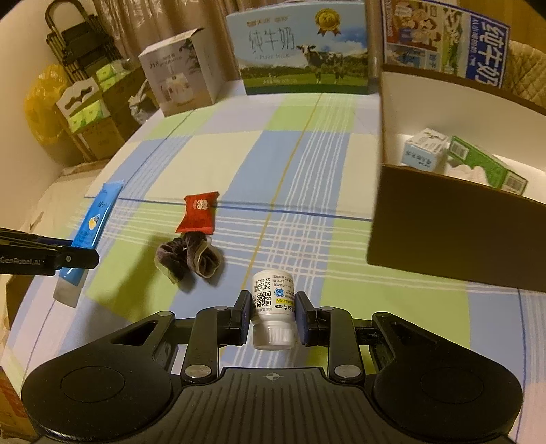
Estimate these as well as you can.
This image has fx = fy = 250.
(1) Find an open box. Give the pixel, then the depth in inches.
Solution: <454, 235>, 6.3 inches
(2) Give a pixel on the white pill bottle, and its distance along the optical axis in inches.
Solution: <273, 307>, 4.9 inches
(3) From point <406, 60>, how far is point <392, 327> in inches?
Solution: 21.8
